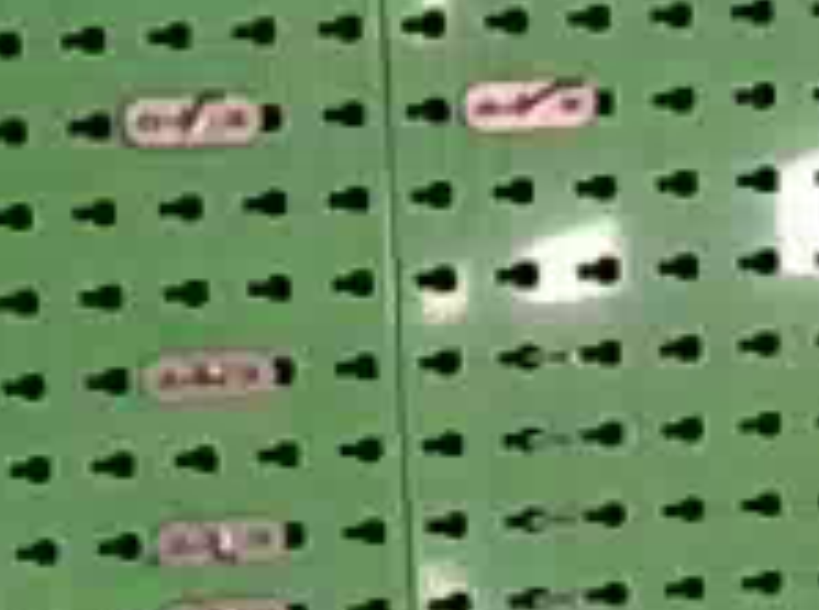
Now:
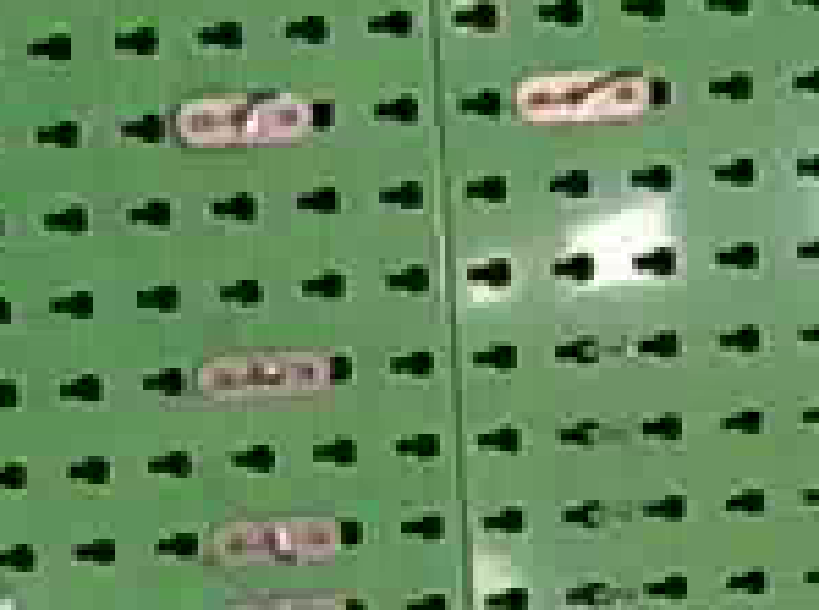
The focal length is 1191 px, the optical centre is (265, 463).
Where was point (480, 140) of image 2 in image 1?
[427, 145]
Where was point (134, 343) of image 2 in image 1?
[78, 342]
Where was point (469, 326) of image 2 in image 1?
[415, 331]
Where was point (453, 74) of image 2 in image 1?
[401, 79]
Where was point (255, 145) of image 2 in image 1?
[203, 146]
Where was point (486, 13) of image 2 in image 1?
[435, 21]
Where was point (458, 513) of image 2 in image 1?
[402, 517]
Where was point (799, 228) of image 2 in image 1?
[740, 239]
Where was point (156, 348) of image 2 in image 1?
[100, 348]
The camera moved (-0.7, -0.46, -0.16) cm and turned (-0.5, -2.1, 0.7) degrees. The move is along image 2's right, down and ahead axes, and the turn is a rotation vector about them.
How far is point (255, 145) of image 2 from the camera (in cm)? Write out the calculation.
Same point in image 1: (203, 146)
Lens distortion: small
Corrected for the turn = (203, 146) rotated by (0.5, 2.1, -0.7) degrees = (243, 136)
Parallax in x = 243 − 255 = -12 px
Pixels from centre = 243 − 265 = -22 px
Depth = (focal length × move right − pixels from centre × move ahead) / parallax = (1191 × (-0.7) − (-22) × (-0.16)) / (-12) = (-833.7 − 3.52) / (-12) = -837.22 / (-12) = 69.8 cm
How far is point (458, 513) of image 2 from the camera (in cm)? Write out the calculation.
Same point in image 1: (402, 517)
Lens distortion: small
Corrected for the turn = (402, 517) rotated by (0.5, 2.1, -0.7) degrees = (447, 505)
Parallax in x = 447 − 458 = -11 px
Pixels from centre = 447 − 265 = 182 px
Depth = (focal length × move right − pixels from centre × move ahead) / parallax = (1191 × (-0.7) − 182 × (-0.16)) / (-11) = (-833.7 − (-29.12)) / (-11) = -804.58 / (-11) = 73.1 cm
